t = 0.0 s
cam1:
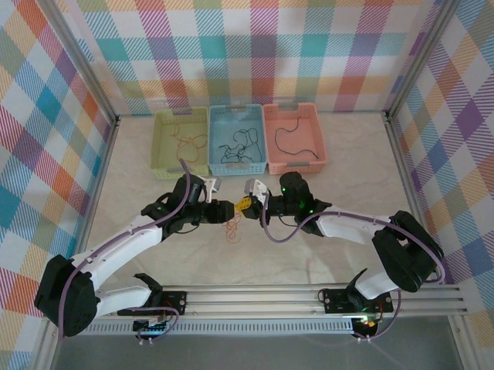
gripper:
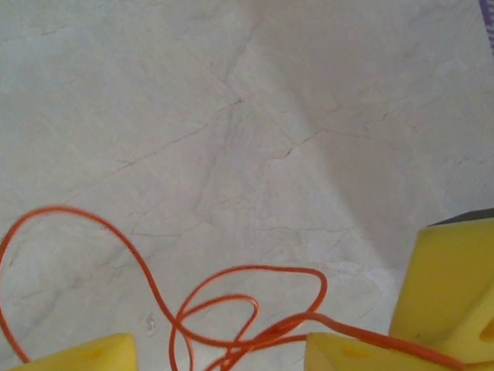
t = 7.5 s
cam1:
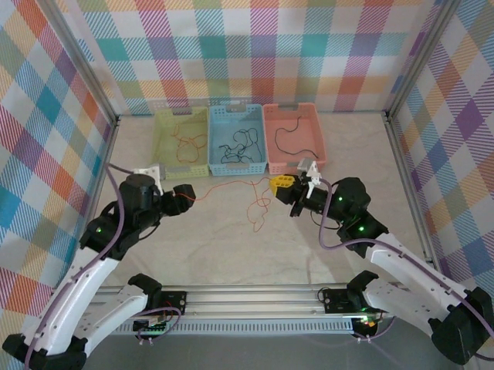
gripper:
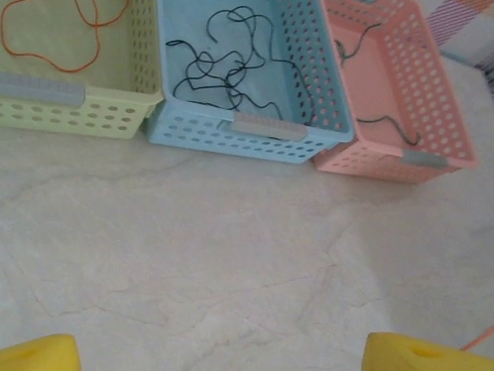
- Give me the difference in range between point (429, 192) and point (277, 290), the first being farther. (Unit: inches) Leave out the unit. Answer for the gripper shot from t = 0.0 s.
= 5.7
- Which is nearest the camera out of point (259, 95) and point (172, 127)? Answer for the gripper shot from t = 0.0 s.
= point (172, 127)
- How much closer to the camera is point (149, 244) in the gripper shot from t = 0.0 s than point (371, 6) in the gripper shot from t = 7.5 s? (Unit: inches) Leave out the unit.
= 15.7
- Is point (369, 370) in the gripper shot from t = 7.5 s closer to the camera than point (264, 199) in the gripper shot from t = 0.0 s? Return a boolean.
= True
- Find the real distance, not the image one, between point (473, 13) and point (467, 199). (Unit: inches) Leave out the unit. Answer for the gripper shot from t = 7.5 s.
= 14.1
